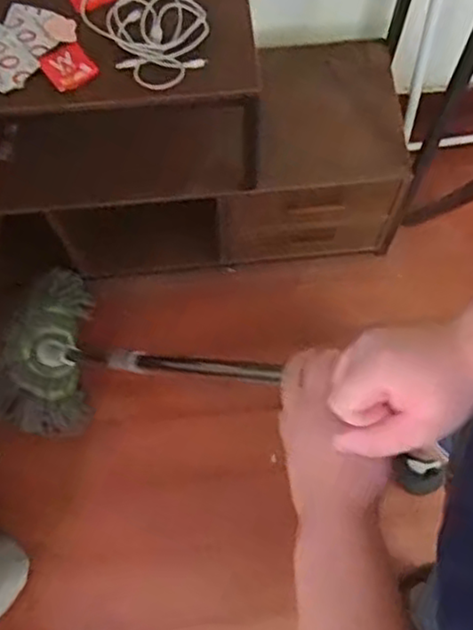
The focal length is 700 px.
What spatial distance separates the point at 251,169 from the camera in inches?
46.06

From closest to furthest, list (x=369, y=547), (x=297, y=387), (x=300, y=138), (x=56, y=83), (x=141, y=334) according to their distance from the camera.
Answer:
(x=369, y=547)
(x=297, y=387)
(x=56, y=83)
(x=300, y=138)
(x=141, y=334)

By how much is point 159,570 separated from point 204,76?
0.920 m

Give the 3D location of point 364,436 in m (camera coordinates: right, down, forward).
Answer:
(0.087, 0.082, 0.475)

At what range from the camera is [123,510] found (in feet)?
4.365

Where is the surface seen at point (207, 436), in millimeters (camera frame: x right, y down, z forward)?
(-53, 232, 1351)

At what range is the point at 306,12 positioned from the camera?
123.6cm

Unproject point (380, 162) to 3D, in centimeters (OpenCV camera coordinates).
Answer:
(24.7, -26.2, 118.7)

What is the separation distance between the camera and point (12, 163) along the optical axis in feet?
3.980

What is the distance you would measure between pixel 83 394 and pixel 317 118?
0.682 m

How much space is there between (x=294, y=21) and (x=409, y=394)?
98.6 cm

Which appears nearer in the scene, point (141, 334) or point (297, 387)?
point (297, 387)

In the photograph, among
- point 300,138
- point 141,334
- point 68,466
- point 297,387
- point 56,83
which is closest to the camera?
point 297,387

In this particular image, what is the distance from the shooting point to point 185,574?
1379mm

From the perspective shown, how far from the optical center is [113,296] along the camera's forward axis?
1433mm

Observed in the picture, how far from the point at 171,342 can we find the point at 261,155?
18.74 inches

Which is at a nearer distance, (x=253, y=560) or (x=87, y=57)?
(x=87, y=57)

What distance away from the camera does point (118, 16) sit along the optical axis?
96.2 centimetres

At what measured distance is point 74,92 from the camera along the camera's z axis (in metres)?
0.932

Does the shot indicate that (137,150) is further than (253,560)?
No

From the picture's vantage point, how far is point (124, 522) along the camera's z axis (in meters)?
1.334

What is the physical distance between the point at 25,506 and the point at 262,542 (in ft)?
1.507

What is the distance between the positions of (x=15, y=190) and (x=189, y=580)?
803 millimetres
